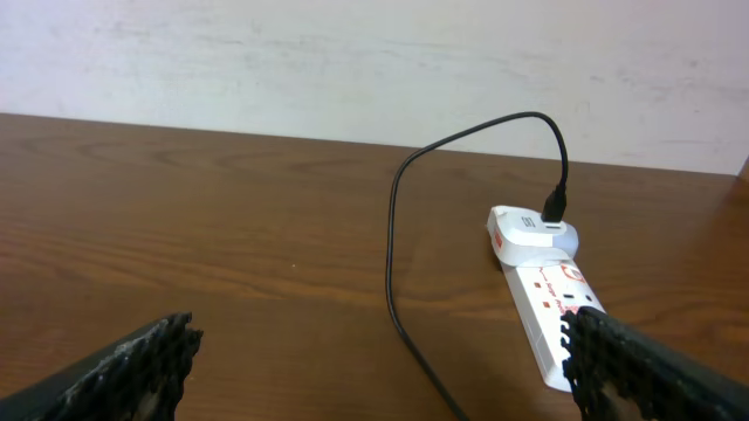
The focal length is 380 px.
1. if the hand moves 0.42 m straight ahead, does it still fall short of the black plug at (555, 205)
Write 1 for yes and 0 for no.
0
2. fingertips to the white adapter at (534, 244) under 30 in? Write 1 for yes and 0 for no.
1
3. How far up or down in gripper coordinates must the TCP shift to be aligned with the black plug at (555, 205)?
Down: 0.066 m.
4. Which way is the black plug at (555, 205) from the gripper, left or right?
Right.
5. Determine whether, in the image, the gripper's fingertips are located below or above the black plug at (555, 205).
Below.
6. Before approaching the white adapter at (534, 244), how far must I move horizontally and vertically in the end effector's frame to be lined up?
Right: 0.138 m / down: 0.091 m.
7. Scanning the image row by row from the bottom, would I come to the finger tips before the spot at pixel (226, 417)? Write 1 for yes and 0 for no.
0.
